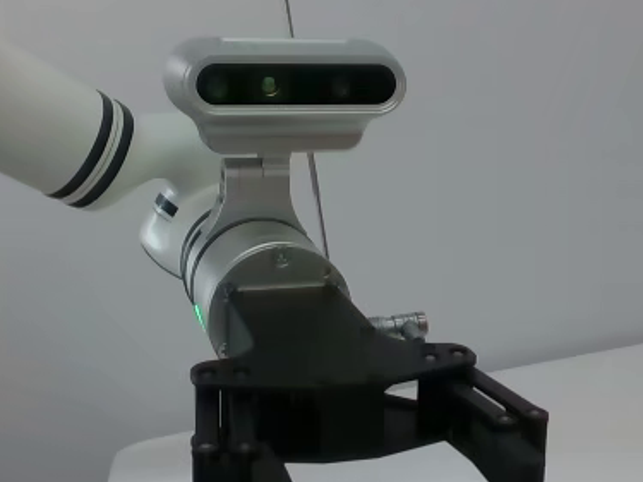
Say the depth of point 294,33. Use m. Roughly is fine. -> Point 294,33 is at a depth of 0.81 metres.
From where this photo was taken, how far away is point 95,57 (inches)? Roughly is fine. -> Along the camera's viewing axis, point 95,57 is 31 inches out.
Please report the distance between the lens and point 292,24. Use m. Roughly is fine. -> The range from the camera to point 292,24 is 0.81 metres.
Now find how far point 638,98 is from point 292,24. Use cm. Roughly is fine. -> Measured point to point, point 292,24 and point 638,98 are 30 centimetres apart.
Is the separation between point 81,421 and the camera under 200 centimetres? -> Yes.
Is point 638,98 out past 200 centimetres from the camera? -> No.
